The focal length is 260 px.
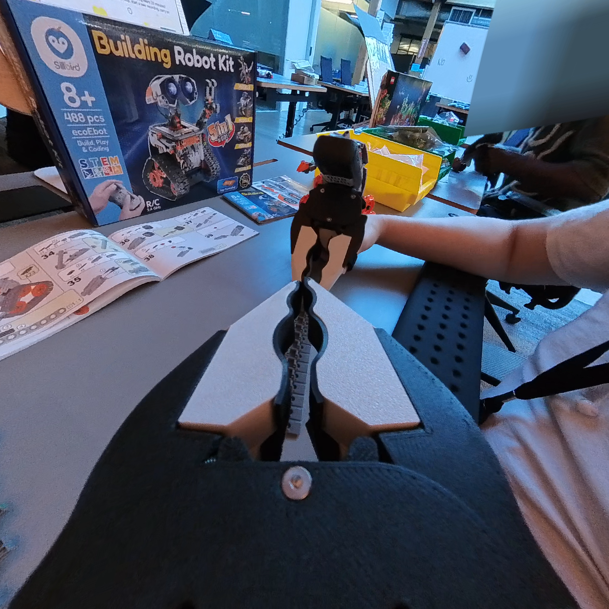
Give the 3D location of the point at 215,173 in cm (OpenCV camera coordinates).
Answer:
(-16.9, -24.9, 48.6)

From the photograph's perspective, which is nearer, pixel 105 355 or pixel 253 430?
pixel 253 430

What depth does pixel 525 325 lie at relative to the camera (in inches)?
61.81

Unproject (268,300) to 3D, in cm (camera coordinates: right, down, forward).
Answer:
(-1.6, -0.2, 11.3)

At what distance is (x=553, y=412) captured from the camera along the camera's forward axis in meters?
0.246

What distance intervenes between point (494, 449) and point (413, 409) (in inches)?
10.21

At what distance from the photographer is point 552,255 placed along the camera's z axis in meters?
0.338

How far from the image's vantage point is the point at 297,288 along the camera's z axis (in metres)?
0.124

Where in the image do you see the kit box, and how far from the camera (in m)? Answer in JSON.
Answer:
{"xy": [138, 121], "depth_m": 0.349}

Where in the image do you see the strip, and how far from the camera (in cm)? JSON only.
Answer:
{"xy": [298, 369], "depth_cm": 26.3}

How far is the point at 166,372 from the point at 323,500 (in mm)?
231

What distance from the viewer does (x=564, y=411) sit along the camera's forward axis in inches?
9.34

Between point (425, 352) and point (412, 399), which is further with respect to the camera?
point (425, 352)

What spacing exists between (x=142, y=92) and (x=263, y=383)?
447mm

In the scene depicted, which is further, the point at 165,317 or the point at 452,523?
the point at 165,317

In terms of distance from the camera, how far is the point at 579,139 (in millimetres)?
756

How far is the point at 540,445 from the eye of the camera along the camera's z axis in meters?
0.233

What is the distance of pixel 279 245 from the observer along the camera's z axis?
0.426m

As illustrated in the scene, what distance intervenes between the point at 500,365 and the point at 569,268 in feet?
0.561
